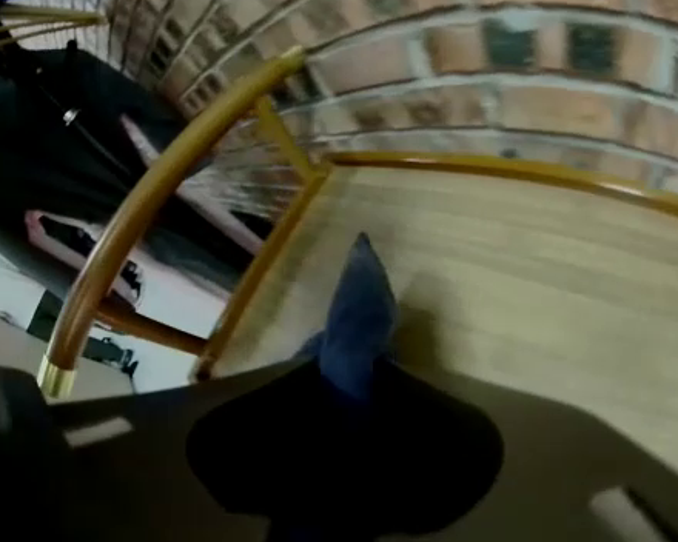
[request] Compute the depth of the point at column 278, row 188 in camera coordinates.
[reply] 23.5 inches
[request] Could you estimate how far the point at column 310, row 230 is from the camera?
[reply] 10.0 inches
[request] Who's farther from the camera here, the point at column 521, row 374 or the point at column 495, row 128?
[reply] the point at column 495, row 128
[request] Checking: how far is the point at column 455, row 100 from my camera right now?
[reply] 7.6 inches
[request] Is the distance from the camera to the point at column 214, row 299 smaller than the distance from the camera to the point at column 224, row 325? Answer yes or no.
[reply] no
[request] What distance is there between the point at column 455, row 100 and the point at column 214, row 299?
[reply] 25.7 inches
